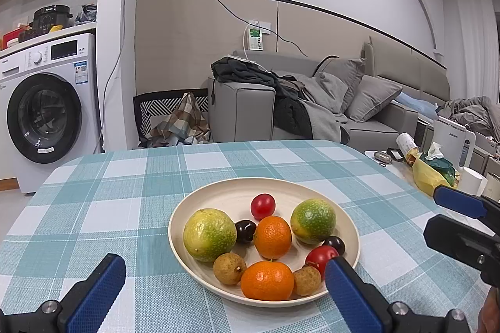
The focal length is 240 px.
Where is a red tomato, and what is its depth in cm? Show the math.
Pixel: (262, 207)
Opposite edges: (251, 211), (274, 200)
Size in pixels = √((274 − 251)² + (211 − 200)²) = 25 px
Actual size ≈ 2.9 cm
Depth = focal length × actual size / size in pixels = 240 × 2.9 / 25 = 27.8 cm
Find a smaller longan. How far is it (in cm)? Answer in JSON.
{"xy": [308, 280], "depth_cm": 17.0}
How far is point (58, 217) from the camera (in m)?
0.265
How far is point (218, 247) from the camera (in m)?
0.194
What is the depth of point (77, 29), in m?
0.807
